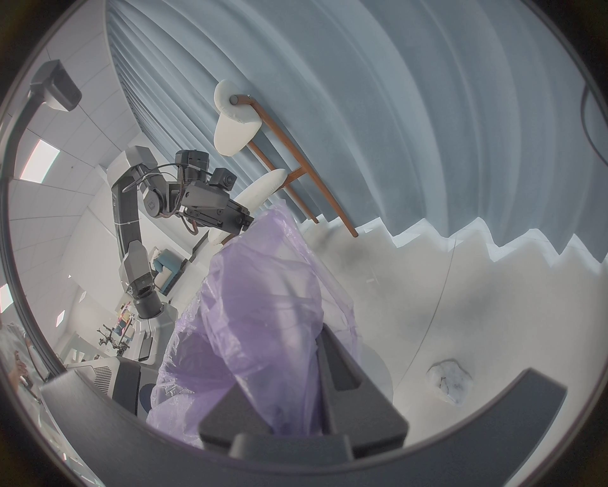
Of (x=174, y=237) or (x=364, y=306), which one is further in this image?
(x=174, y=237)

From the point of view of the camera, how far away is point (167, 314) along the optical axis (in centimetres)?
40.5

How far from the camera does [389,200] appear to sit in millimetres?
470

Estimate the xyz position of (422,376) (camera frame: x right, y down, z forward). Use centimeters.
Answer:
(28.4, 31.3, 26.6)

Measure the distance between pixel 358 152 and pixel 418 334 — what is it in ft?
1.674

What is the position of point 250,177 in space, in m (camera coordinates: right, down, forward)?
(-0.317, -0.405, 0.936)

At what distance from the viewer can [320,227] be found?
0.964m

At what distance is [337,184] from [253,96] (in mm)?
431

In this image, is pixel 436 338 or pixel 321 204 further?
pixel 321 204

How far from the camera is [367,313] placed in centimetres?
47.7

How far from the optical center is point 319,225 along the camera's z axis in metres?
0.987

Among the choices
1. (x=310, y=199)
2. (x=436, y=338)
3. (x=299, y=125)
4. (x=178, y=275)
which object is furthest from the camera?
(x=178, y=275)

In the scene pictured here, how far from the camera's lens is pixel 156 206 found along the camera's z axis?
0.247m

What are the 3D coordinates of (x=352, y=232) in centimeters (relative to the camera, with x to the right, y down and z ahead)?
(22.2, -5.3, 70.8)

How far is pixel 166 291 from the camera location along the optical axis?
2.545 metres

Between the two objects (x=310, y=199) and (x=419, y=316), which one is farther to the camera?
(x=310, y=199)

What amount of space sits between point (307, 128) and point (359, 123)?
7.89 inches

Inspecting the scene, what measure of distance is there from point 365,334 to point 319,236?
22.94 inches

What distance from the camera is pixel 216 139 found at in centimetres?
66.1

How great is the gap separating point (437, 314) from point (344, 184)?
1.727 ft

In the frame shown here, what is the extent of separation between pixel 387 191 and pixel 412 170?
10.2 cm

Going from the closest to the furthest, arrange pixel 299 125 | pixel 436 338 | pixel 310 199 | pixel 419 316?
pixel 436 338 < pixel 419 316 < pixel 299 125 < pixel 310 199

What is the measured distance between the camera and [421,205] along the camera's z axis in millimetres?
475
